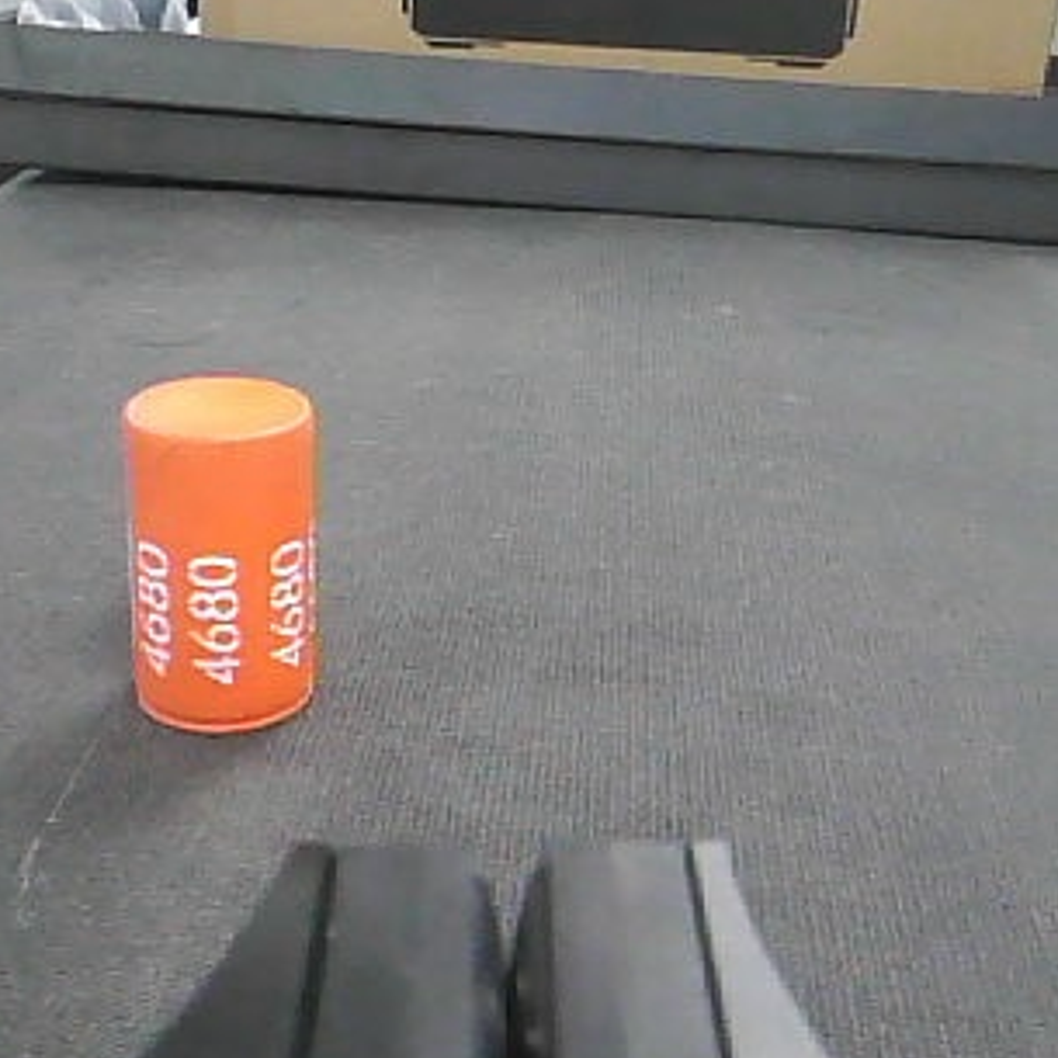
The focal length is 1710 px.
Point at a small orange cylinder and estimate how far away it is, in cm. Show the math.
Location: (220, 449)
Edges: (218, 376), (218, 730)
Span in pixels = 730 - 376 = 354 px
True span ~ 8.7 cm
Depth = focal length * true span / span in pixels = 1710 * 8.7 / 354 = 42.0 cm
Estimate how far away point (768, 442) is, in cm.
62.8
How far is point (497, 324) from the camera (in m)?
0.740
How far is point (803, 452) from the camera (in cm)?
62.2
